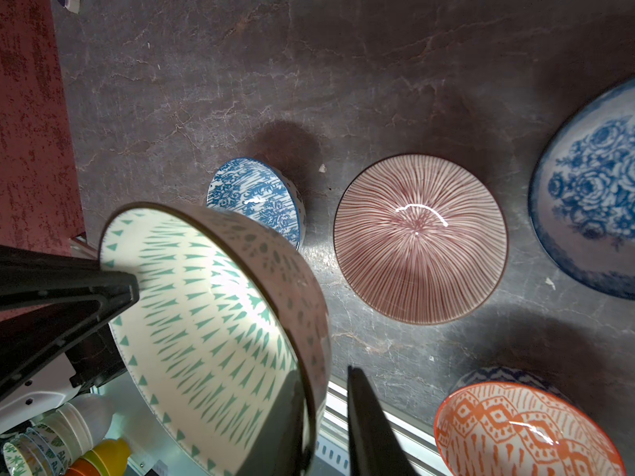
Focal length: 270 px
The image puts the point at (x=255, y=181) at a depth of 0.30 m.
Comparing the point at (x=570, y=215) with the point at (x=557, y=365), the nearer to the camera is the point at (x=570, y=215).
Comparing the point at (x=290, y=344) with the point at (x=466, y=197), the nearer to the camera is the point at (x=290, y=344).
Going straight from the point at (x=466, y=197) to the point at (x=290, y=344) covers 0.17 m.
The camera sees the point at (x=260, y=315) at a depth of 0.16 m.
